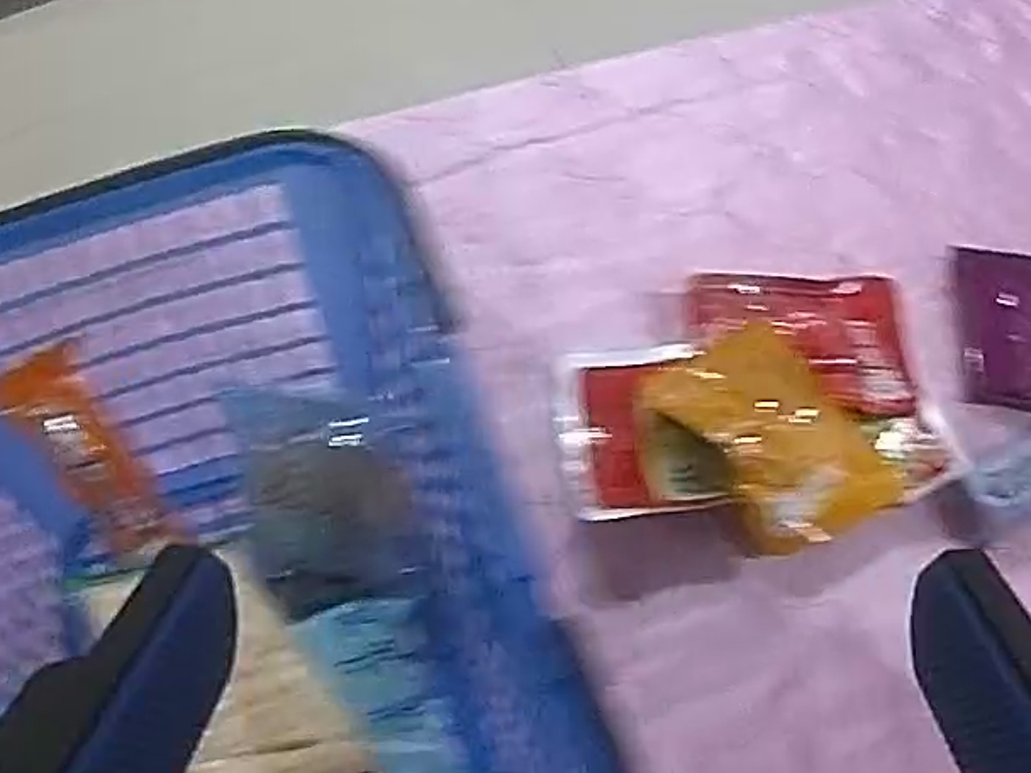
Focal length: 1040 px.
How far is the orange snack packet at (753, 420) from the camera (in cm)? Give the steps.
True size ~ 7.8 cm
Endpoints: (698, 355), (844, 529)
Size in the image = sqrt((844 - 698)**2 + (529 - 355)**2) = 227 px
Distance from the camera = focal length * true size / size in the image = 1040 * 7.8 / 227 = 35.7 cm
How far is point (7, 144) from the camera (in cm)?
116.4
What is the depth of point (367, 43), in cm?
126.0
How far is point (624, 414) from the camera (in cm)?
36.4
